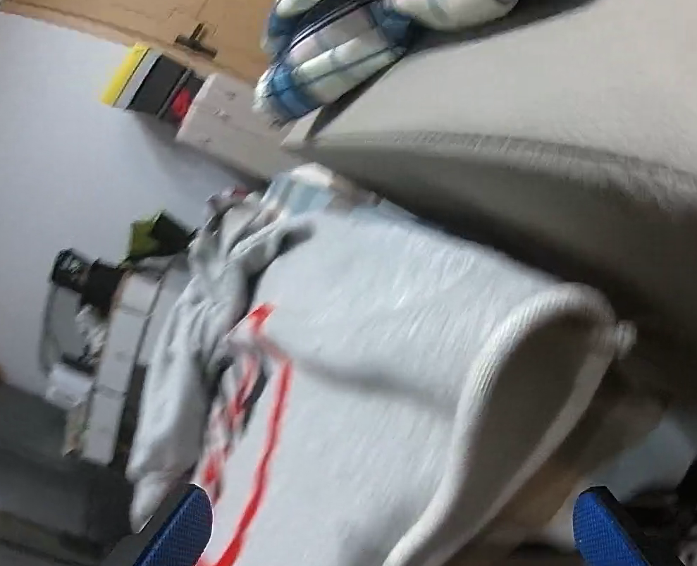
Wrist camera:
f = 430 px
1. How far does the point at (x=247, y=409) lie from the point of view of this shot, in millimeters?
Approximately 317 mm.
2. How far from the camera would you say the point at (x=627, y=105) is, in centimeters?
Approximately 6.6 cm.
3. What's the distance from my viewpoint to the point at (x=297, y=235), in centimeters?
Approximately 38.2 cm.
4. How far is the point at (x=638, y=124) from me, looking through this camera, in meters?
Approximately 0.063 m.
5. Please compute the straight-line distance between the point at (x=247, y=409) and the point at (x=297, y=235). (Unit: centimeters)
Approximately 15.5 cm.
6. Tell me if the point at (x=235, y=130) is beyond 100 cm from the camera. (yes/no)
Yes.
